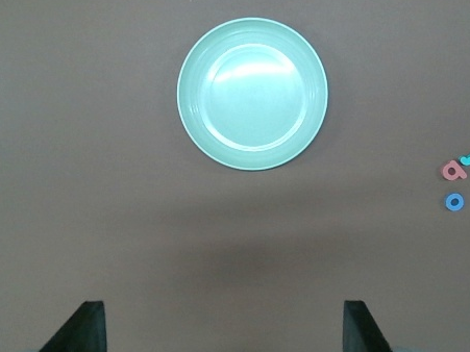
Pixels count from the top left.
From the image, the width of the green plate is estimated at 198 mm.
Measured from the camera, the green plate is 546 mm away.
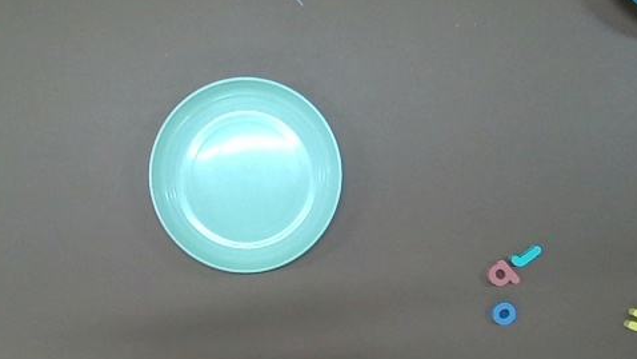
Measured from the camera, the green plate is 546 mm away.
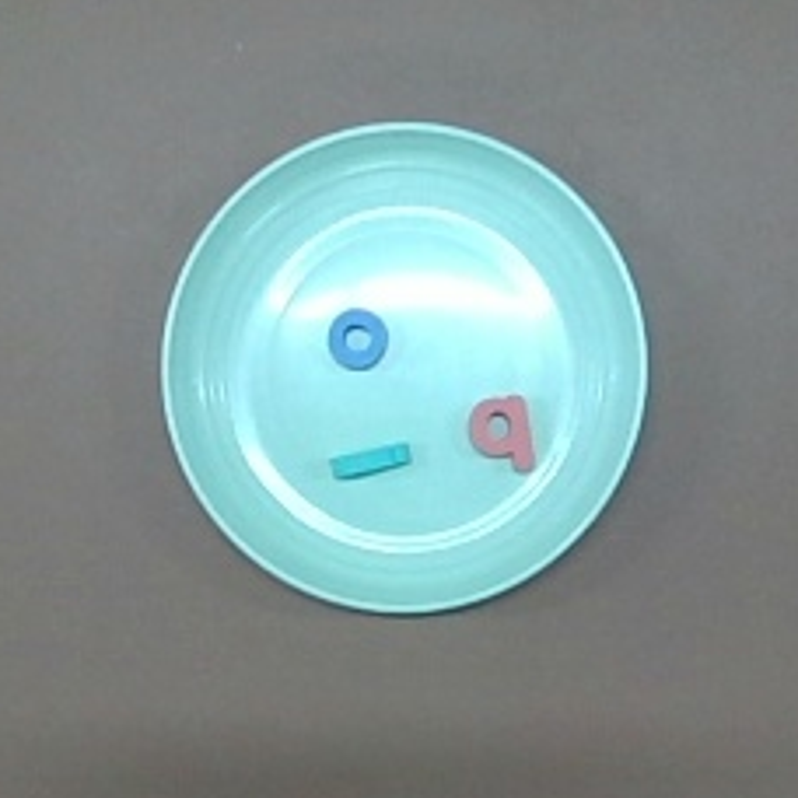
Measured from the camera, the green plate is 570 mm away.
